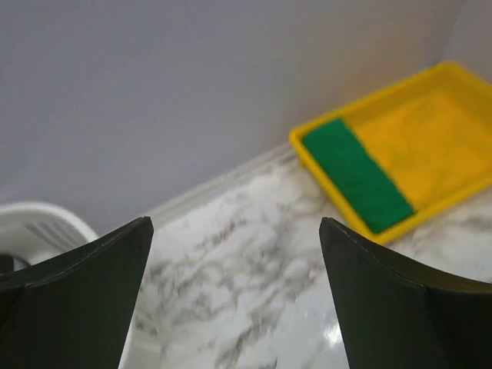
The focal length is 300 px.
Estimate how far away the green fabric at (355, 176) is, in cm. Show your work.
True size ≈ 7.5 cm
Opposite edges: (339, 190), (374, 162)
Size in the image = √((374 - 339)² + (190 - 162)²) = 45 px
Depth = focal length × true size / size in the image = 300 × 7.5 / 45 = 50.0 cm
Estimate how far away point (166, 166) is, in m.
0.492
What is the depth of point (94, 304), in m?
0.095
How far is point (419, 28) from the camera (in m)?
0.533
